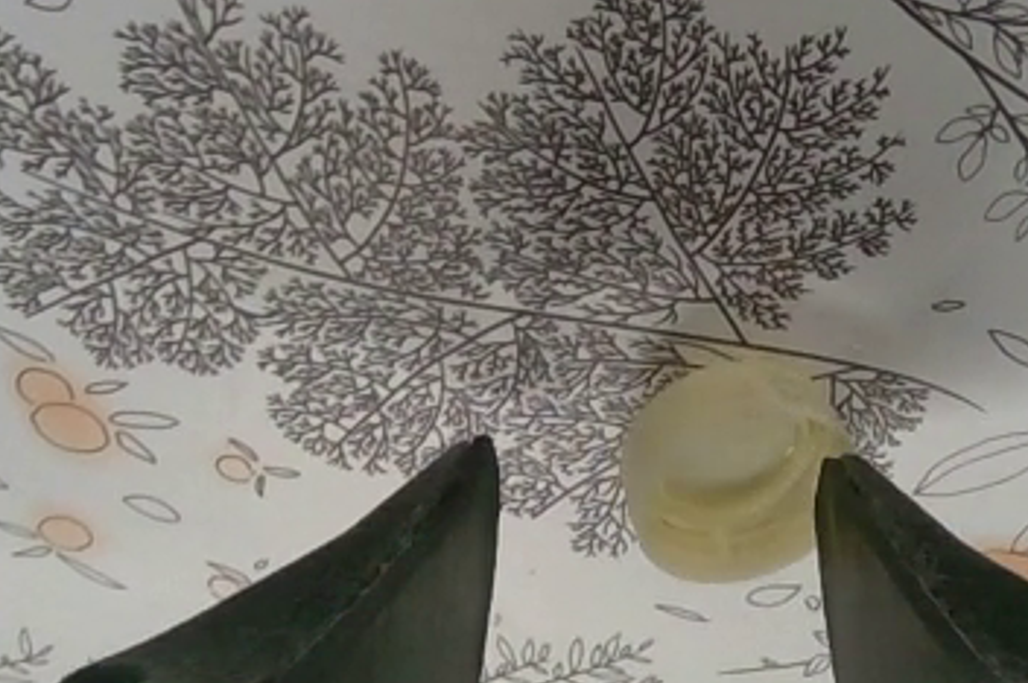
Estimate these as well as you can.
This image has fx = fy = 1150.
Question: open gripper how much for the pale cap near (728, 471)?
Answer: around 0.034 m

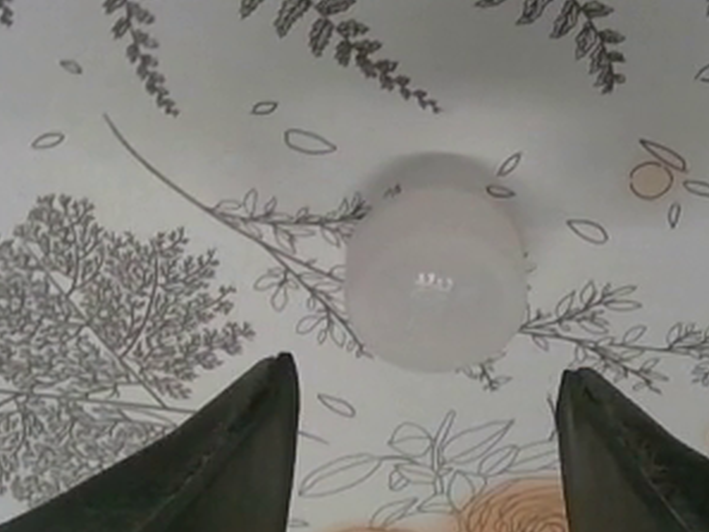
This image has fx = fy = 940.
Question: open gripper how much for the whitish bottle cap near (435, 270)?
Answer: around 0.033 m

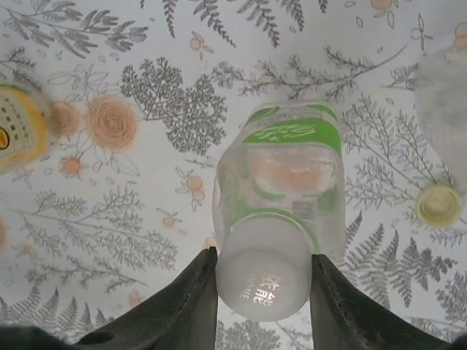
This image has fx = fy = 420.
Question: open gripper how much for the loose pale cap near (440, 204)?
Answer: around 0.031 m

